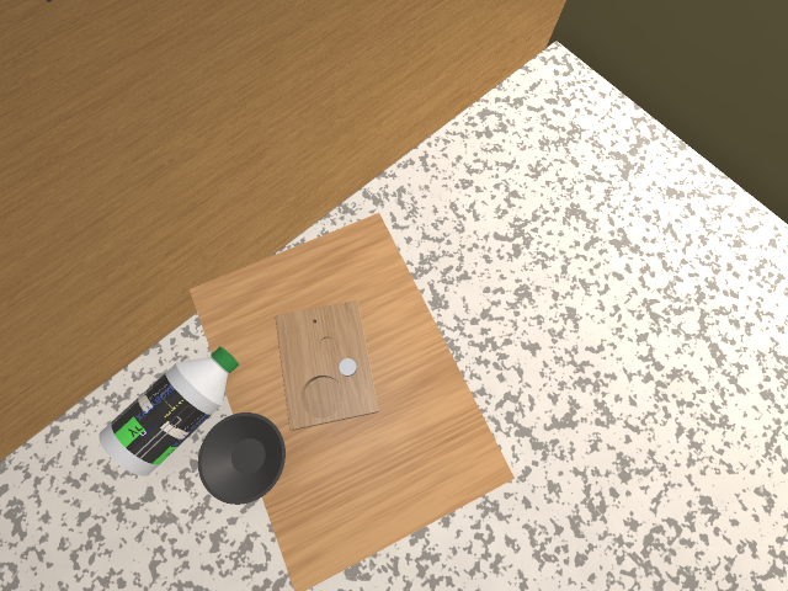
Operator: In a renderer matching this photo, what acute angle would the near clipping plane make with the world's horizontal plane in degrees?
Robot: Approx. 18 deg
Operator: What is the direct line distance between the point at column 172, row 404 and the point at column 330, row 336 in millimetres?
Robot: Approx. 178 mm
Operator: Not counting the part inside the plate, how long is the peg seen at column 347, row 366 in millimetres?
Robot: Approx. 10 mm
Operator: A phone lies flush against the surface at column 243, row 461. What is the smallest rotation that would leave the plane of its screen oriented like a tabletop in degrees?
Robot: Approx. 0 deg
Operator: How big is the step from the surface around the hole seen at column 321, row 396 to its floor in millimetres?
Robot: Approx. 16 mm
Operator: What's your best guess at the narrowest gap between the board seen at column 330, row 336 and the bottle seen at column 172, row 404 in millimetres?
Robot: Approx. 45 mm
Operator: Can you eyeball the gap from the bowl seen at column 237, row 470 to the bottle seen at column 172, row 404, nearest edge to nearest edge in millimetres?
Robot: Approx. 11 mm
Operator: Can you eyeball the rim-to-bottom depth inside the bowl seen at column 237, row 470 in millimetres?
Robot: Approx. 24 mm
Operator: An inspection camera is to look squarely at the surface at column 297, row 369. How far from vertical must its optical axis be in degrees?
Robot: Approx. 0 deg
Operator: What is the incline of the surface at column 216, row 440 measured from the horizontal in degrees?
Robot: Approx. 46 deg
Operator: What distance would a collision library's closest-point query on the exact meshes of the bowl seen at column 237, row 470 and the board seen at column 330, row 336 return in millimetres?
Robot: Approx. 12 mm
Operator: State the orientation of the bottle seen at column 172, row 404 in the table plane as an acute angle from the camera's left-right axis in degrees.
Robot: Approx. 47 deg
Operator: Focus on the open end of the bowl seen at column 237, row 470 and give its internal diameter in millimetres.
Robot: Approx. 85 mm
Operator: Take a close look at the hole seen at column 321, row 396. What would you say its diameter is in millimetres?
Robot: Approx. 48 mm
